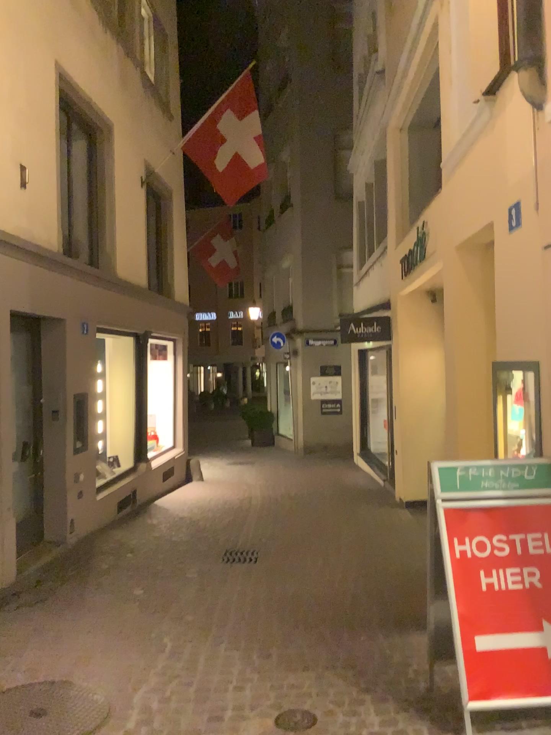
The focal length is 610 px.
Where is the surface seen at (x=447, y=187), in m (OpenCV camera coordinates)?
(1.37, -1.36, 4.82)

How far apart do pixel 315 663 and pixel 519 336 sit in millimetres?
2274

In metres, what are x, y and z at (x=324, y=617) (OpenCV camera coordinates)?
(0.34, 1.77, 4.19)

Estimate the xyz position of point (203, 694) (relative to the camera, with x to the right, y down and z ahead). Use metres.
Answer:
(-0.35, 1.68, 3.06)

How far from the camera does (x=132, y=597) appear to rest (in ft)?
15.4

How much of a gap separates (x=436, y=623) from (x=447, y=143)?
10.9 ft

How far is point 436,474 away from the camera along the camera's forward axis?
3033mm

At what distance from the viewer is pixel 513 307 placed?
3746mm

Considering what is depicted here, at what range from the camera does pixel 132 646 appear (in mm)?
3734

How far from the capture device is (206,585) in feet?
16.3

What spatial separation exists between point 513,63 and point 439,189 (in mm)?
1752

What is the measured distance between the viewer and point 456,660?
108 inches

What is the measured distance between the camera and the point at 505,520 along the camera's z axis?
2945mm

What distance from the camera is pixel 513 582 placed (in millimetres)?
2875

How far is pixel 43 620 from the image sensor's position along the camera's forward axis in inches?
165

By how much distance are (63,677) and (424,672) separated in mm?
1929
